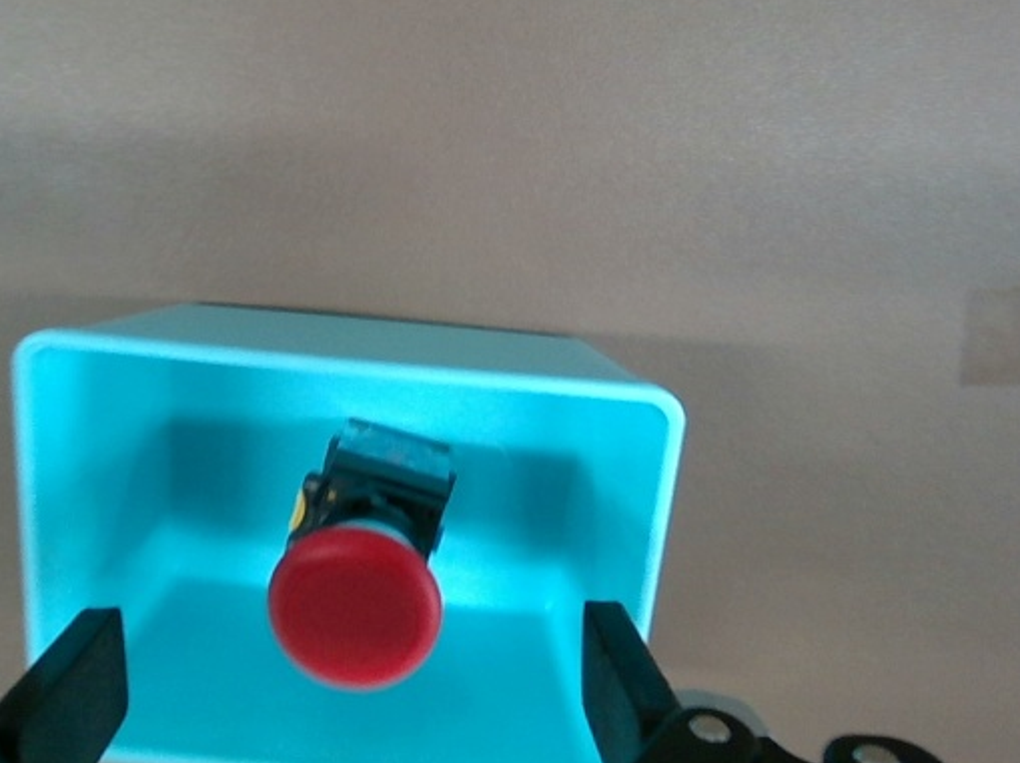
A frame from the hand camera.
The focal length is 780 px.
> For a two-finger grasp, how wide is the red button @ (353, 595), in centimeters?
3.7 cm
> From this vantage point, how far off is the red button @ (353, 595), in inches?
6.5 in
